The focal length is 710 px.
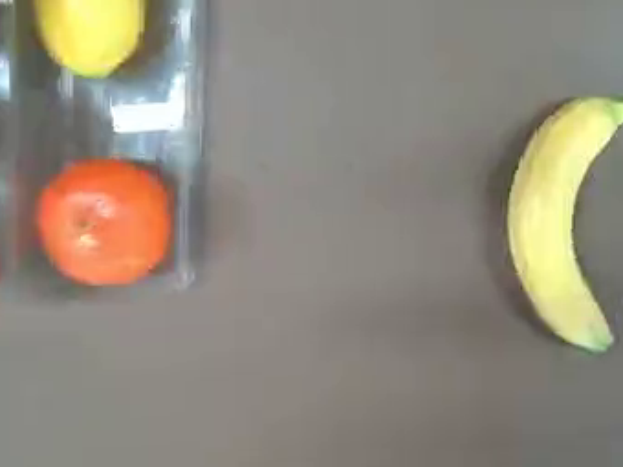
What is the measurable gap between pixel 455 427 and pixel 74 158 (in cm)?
31.5

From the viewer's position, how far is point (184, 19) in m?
0.46

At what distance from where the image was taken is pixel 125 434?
1.671 feet

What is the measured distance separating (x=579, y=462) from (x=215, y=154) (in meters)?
0.34

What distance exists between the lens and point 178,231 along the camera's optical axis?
48.4 cm

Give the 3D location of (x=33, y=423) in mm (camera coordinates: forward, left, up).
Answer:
(512, 201, -138)

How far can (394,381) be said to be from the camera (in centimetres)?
49.3

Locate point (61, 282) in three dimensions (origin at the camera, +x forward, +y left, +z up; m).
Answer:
(0.496, 0.171, -0.035)

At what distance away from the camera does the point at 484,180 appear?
472 mm

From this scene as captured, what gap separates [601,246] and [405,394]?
16.9 centimetres

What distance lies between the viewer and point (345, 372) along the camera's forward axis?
494mm

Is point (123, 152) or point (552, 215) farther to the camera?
point (123, 152)

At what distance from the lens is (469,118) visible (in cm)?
46.7

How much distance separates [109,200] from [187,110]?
0.09m

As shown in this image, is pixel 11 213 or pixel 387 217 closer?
pixel 11 213

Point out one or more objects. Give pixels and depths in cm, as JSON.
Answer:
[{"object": "banana", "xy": [557, 220], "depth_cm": 44.4}]

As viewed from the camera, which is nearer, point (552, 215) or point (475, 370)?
point (552, 215)

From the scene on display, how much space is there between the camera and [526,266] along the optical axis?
0.45m
